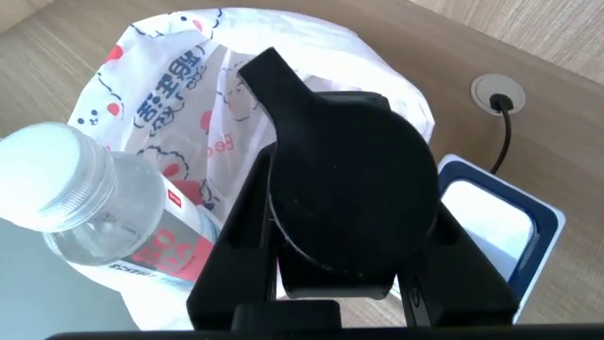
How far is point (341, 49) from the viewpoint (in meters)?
0.26

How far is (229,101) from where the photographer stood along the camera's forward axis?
33.8cm

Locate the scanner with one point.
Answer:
(349, 179)

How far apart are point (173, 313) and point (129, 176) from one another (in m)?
0.14

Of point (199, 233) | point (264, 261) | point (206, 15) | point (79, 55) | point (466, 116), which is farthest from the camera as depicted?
point (79, 55)

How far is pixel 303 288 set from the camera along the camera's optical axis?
0.09 metres

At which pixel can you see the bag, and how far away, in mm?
(161, 85), 333 mm

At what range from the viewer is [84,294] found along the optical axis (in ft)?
1.02

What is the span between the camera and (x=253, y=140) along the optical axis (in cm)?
33.7

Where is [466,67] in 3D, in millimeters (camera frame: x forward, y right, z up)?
(374, 198, 123)

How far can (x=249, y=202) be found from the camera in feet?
0.31

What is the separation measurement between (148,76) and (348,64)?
20.3 centimetres

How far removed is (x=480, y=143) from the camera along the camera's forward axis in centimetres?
32.8

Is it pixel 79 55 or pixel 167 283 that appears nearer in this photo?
pixel 167 283

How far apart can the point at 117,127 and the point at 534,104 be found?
1.431ft

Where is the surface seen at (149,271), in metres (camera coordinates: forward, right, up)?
(0.171, -0.085, -0.057)

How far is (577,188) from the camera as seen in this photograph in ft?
0.99

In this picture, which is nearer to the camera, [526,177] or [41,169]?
[41,169]

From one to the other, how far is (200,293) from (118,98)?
0.875 ft
